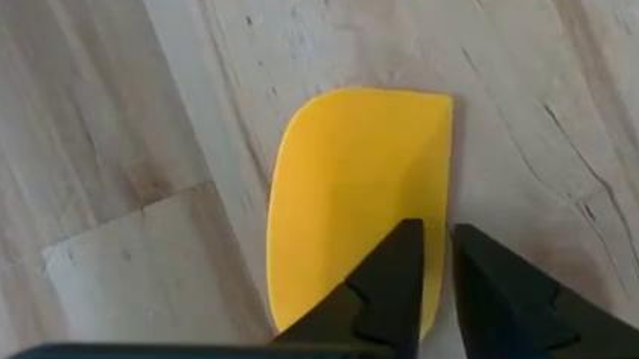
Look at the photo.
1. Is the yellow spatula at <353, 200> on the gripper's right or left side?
left
